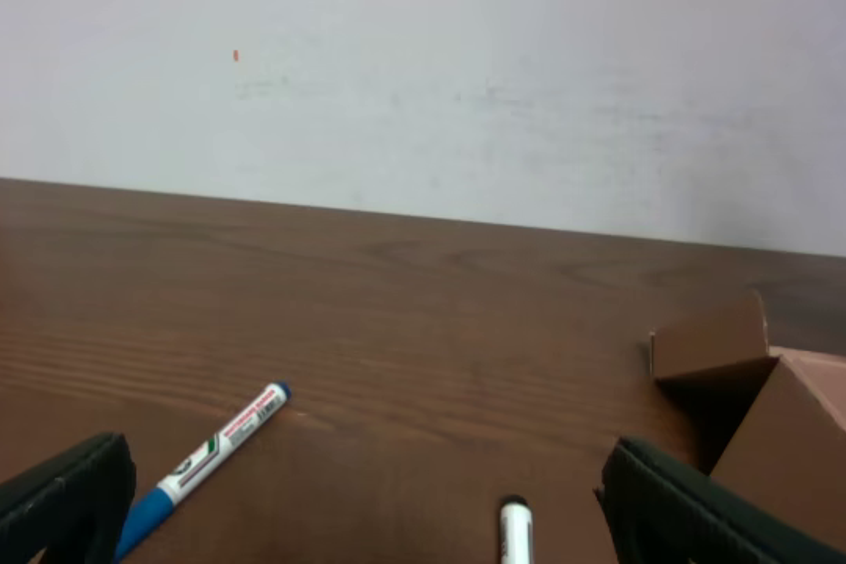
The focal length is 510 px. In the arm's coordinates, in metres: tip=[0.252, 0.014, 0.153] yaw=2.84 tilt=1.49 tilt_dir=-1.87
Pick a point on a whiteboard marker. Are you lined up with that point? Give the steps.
Whiteboard marker: pixel (514, 514)
Spot straight below the gripper: below the picture
Gap right in the picture ≈ 0.087 m
Gap up in the picture ≈ 0.098 m
Picture right, in the arm's axes = (cos(yaw), sin(yaw)) = (cos(2.84), sin(2.84)) = (-0.955, 0.297)
Picture up, in the arm's axes = (-sin(yaw), cos(yaw)) = (-0.297, -0.955)
Move = gap right · picture right + gap up · picture up = 0.087 · (-0.955, 0.297) + 0.098 · (-0.297, -0.955) = (-0.112, -0.068) m
Target = tip + move = (0.252, 0.014) + (-0.112, -0.068) = (0.140, -0.054) m
Length of the move = √((-0.112)² + (-0.068)²) = 0.131 m
Lined up (within 0.02 m)? 0.131 ≥ 0.02, so no
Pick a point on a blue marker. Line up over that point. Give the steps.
Blue marker: pixel (149, 511)
Spot straight below the gripper: below the picture
Gap right in the picture ≈ -0.099 m
Gap up in the picture ≈ 0.095 m
Picture right, in the arm's axes = (cos(yaw), sin(yaw)) = (cos(2.84), sin(2.84)) = (-0.955, 0.297)
Picture up, in the arm's axes = (-sin(yaw), cos(yaw)) = (-0.297, -0.955)
Move = gap right · picture right + gap up · picture up = -0.099 · (-0.955, 0.297) + 0.095 · (-0.297, -0.955) = (0.066, -0.120) m
Target = tip + move = (0.252, 0.014) + (0.066, -0.120) = (0.318, -0.106) m
Length of the move = √(0.066² + (-0.120)²) = 0.137 m
Lined up before the move (within 0.02 m)? 0.137 ≥ 0.02, so no
